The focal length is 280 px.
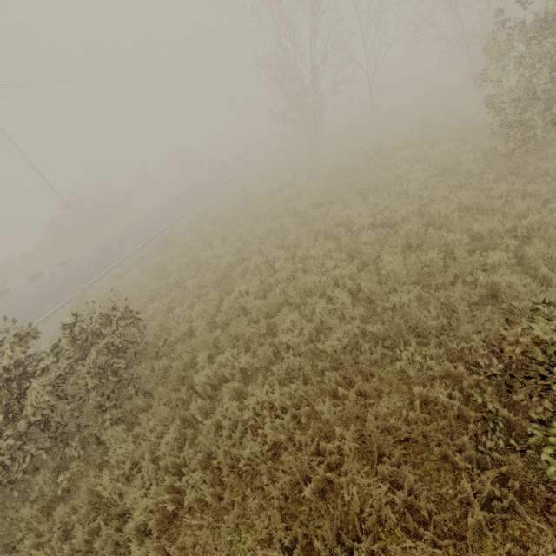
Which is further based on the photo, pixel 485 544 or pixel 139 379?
pixel 139 379

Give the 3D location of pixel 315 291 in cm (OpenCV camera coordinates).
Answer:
(96, 34, 703)

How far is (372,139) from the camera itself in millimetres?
15438

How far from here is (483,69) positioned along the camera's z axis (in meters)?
7.82

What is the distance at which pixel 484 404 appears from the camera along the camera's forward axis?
3.98 m

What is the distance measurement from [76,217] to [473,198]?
2933cm

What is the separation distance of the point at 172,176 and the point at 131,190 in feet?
18.2

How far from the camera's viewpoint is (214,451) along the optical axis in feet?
15.7

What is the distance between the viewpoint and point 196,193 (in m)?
21.5

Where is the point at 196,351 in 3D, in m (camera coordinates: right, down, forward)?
(-1.93, 1.75, 6.61)

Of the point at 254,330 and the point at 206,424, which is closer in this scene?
the point at 206,424

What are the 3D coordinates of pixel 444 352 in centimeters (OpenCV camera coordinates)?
(278, 124, 465)

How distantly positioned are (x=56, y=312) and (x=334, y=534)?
1475cm

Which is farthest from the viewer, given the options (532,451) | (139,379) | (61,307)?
(61,307)

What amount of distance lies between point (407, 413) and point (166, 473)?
418 cm

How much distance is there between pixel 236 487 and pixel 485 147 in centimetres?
1162

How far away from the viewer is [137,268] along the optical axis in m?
13.4

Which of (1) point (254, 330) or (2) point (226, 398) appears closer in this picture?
(2) point (226, 398)

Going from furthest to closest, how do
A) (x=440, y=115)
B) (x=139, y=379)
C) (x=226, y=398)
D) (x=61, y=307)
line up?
(x=440, y=115)
(x=61, y=307)
(x=139, y=379)
(x=226, y=398)

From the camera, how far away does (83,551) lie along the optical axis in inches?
169

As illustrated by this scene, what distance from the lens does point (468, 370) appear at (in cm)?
408

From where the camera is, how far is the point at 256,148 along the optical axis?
2756 cm

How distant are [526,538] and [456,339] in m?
2.40
